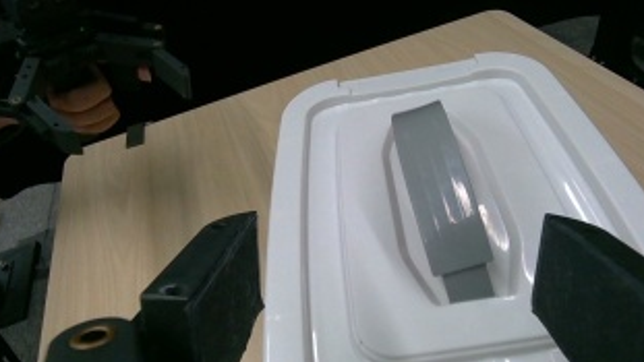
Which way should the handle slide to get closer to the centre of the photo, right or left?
left
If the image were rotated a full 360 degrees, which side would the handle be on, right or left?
right
